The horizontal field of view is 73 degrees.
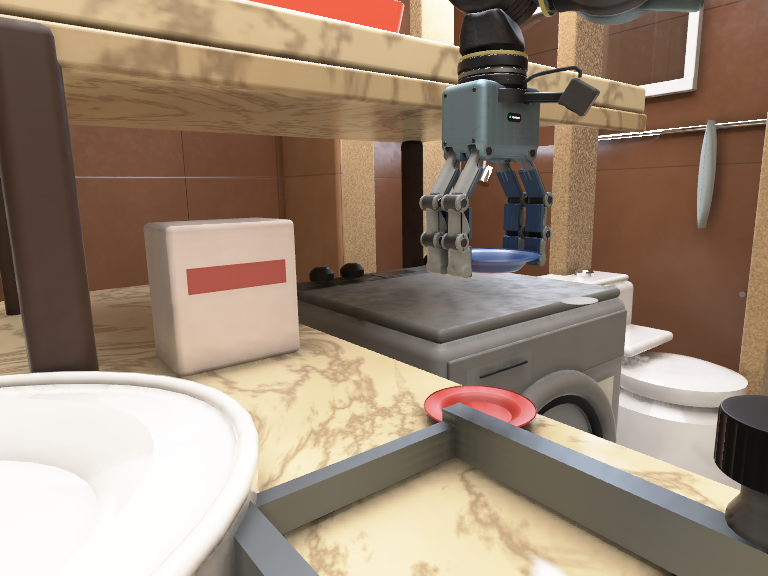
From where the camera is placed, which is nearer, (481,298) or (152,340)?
(152,340)

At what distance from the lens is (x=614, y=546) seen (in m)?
0.348

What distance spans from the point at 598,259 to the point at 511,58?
2.293 metres

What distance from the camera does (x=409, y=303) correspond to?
1153 mm

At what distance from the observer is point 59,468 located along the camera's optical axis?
0.418 meters

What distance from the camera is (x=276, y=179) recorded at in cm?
257.9

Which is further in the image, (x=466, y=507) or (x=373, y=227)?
(x=373, y=227)

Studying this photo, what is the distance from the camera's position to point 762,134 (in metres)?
1.954

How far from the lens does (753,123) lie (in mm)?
1951

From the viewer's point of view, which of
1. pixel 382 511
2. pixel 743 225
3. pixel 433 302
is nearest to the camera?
pixel 382 511

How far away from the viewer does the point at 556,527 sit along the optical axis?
36.8 cm

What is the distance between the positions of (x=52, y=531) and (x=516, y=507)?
321 mm

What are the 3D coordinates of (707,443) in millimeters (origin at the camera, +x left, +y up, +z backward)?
(-1060, -510, -1700)

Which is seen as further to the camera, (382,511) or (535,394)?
(535,394)

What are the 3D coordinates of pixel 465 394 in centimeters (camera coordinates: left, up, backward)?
(-9.1, -12.0, -58.2)

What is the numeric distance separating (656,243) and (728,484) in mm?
1035

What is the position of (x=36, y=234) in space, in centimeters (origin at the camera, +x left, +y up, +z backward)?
(33.2, 5.1, -49.5)

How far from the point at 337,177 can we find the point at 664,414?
153.1cm

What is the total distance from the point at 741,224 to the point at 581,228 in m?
0.598

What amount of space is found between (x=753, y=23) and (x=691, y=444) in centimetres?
156.1

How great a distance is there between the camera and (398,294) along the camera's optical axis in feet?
4.124

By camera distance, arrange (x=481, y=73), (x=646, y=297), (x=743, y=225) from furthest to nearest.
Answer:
(x=646, y=297) → (x=743, y=225) → (x=481, y=73)

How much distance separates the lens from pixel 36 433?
0.439m
